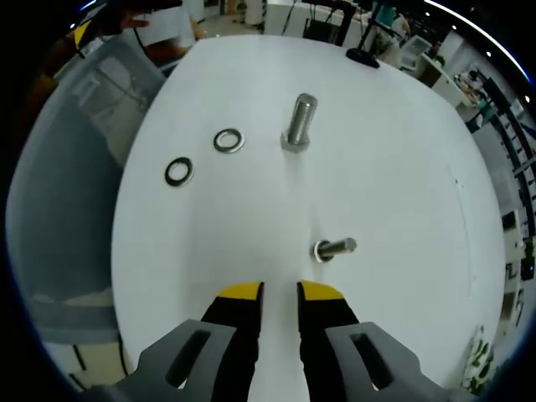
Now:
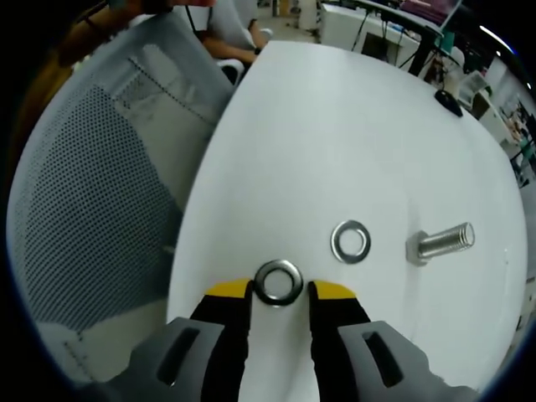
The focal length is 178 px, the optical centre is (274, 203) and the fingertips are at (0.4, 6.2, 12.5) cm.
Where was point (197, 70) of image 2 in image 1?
[145, 80]
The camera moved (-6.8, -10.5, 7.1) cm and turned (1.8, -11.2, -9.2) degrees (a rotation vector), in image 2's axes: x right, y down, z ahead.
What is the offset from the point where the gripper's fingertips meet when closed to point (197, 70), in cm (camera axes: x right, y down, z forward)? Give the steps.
Same point in image 1: (145, 80)
Lens distortion: too large to triangulate
Depth by eye ≈ 15.1 cm
Right of the camera ≈ -9.1 cm
Down from the camera ≈ -15.7 cm
From the fingertips = (right, down, depth) - fingertips = (-9.1, -15.7, 15.1) - (0.4, 6.2, 12.5) = (-9.5, -21.9, 2.6) cm
Between the fingers? no
